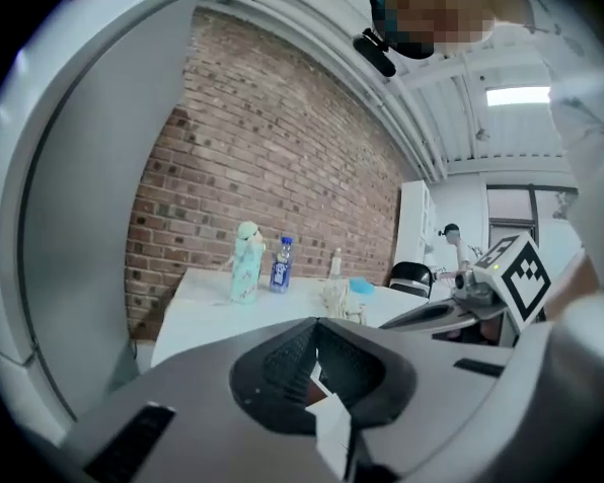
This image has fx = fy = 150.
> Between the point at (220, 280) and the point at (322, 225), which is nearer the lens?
It looks like the point at (220, 280) is nearer.
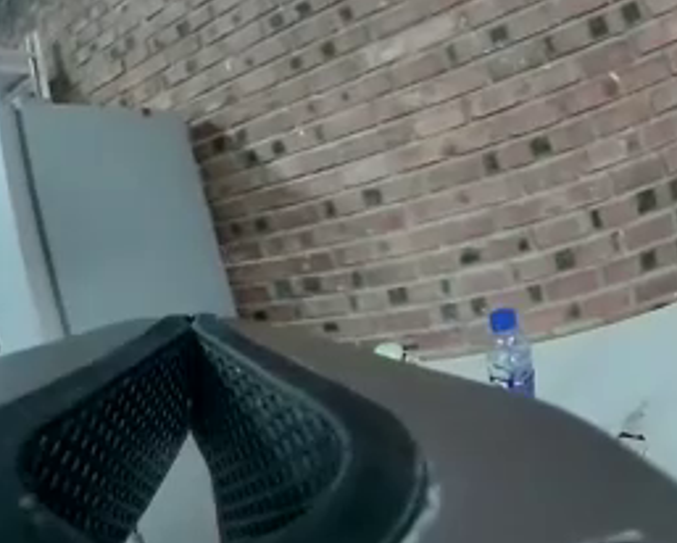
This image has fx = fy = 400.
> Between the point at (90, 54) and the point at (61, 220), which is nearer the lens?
It looks like the point at (61, 220) is nearer.
